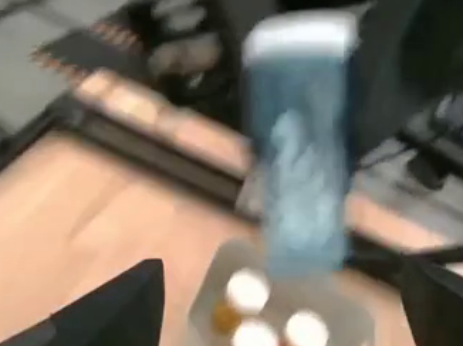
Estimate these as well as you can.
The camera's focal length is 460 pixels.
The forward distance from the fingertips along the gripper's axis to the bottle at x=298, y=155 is 1.5 centimeters.
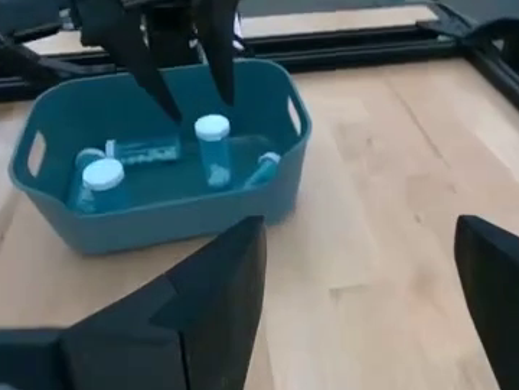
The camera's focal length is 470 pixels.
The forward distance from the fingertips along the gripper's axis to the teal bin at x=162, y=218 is 19.1 centimeters.
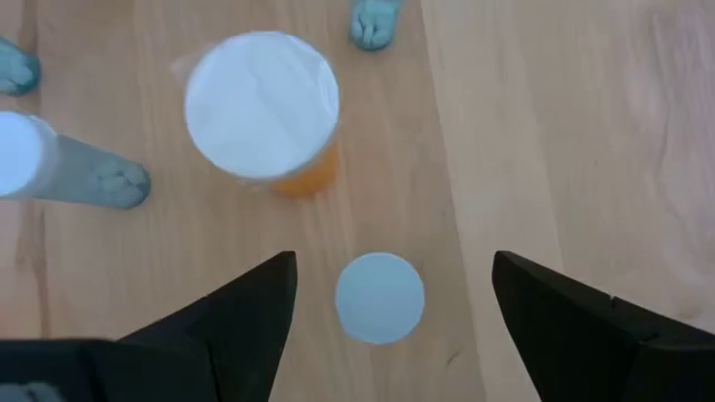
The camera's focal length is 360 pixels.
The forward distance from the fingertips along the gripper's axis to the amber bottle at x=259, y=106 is 1.0 centimeters.
